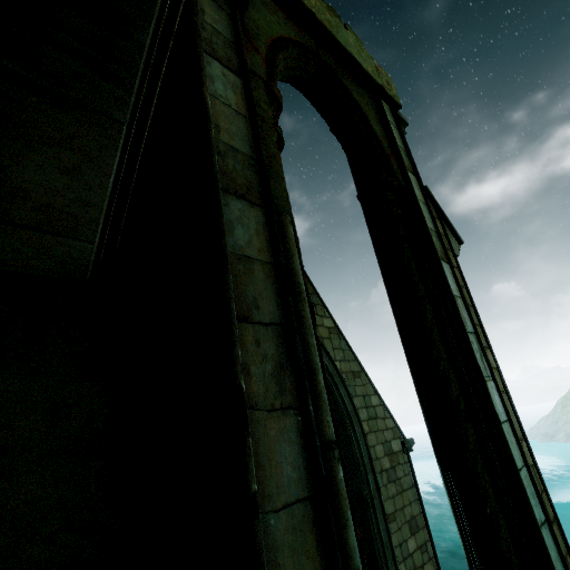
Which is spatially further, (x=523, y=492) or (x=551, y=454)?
(x=551, y=454)

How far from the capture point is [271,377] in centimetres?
176

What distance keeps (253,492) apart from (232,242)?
121 cm

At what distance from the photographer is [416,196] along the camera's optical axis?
487 cm

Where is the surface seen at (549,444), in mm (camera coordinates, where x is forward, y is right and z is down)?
(54581, 40313, 24458)

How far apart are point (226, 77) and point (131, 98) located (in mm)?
1144

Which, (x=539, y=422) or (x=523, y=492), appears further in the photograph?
(x=539, y=422)

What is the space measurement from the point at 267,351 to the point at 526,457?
3734mm

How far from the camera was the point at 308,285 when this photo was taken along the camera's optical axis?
9426 mm

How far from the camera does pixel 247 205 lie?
218 cm

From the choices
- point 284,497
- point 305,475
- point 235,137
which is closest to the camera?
point 284,497

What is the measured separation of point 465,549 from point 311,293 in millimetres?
6331

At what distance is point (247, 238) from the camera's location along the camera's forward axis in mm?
2054

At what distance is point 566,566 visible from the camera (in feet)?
11.4

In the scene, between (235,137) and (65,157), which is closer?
(65,157)

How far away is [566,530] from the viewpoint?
107 feet

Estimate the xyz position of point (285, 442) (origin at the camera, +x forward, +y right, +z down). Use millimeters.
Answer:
(1662, -1, 742)

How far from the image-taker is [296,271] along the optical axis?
2.28 metres

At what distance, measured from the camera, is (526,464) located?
3.84 meters

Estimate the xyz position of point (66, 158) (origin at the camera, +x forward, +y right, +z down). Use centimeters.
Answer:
(158, -97, -56)

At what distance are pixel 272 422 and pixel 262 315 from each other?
0.54 meters

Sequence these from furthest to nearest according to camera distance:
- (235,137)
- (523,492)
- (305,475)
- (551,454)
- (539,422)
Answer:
(539,422), (551,454), (523,492), (235,137), (305,475)

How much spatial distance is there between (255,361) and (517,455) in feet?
11.9
